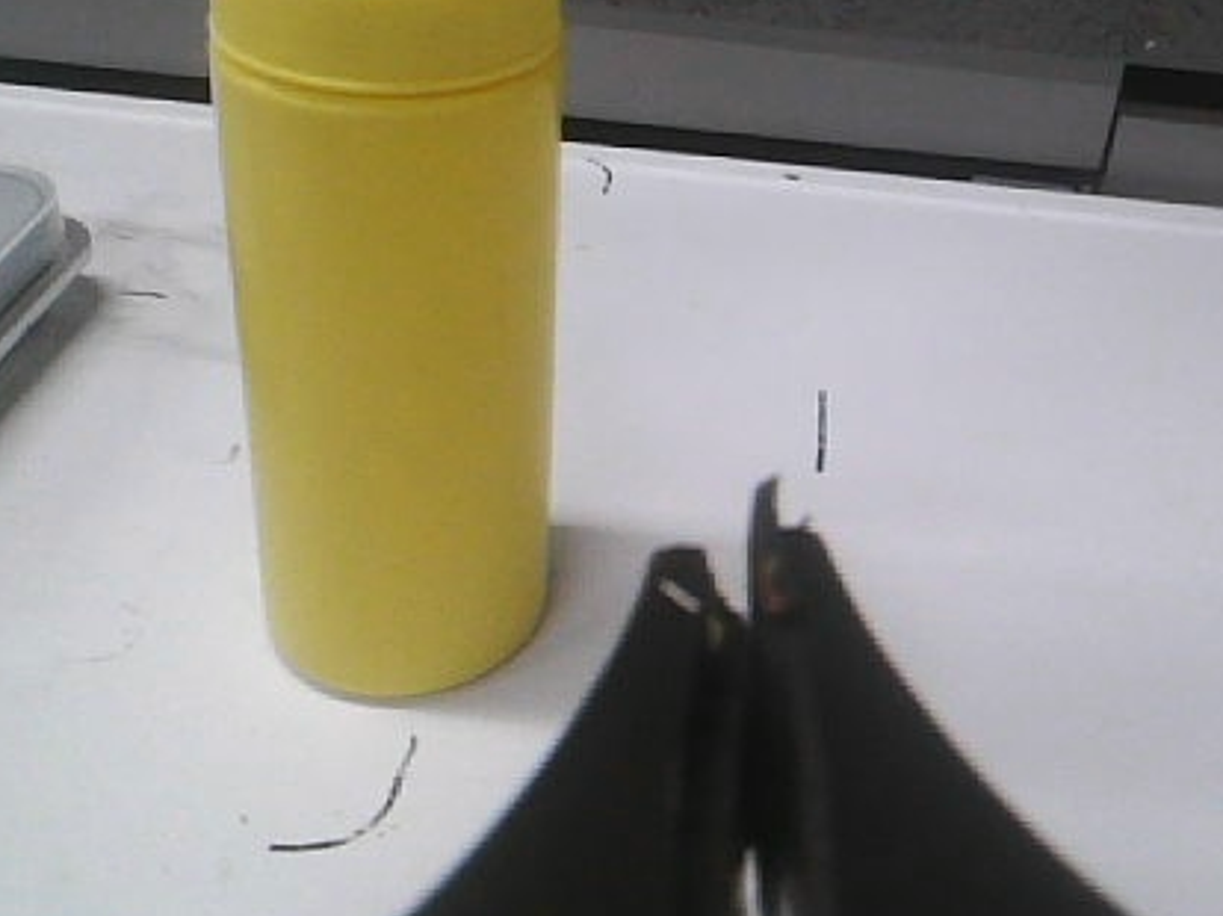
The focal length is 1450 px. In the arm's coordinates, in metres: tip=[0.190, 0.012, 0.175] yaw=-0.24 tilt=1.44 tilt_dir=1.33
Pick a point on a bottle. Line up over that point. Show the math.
Bottle: pixel (385, 276)
Spot straight below the gripper: below the picture
Offset right in the picture ≈ -0.060 m
Offset up in the picture ≈ 0.137 m
Picture right, in the arm's axes = (cos(yaw), sin(yaw)) = (cos(-0.24), sin(-0.24)) = (0.971, -0.238)
Picture up, in the arm's axes = (-sin(yaw), cos(yaw)) = (0.238, 0.971)
Move = offset right × picture right + offset up × picture up = -0.060 × (0.971, -0.238) + 0.137 × (0.238, 0.971) = (-0.026, 0.147) m
New position = tip + move = (0.190, 0.012) + (-0.026, 0.147) = (0.164, 0.159) m
Distance to move = √((-0.026)² + 0.147²) = 0.149 m
Already lined up (within 0.02 m)? 0.149 ≥ 0.02, so no
